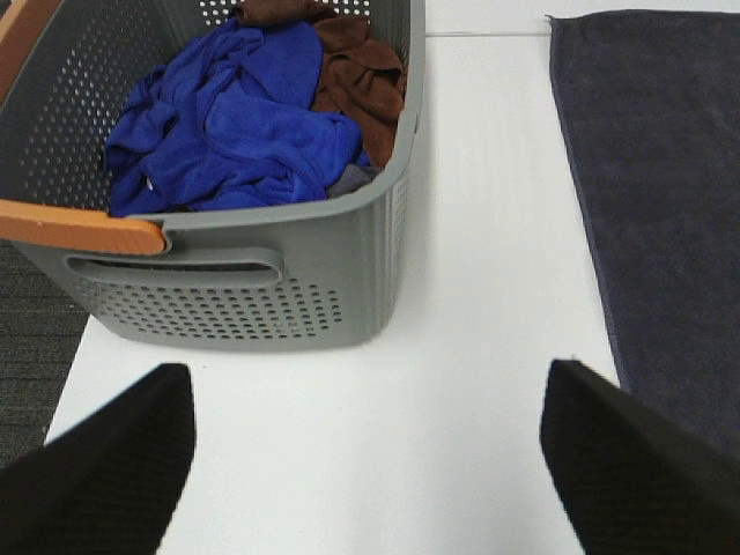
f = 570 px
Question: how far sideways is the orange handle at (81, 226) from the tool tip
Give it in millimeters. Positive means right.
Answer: -134

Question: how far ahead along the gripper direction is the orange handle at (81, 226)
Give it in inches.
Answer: 6.4

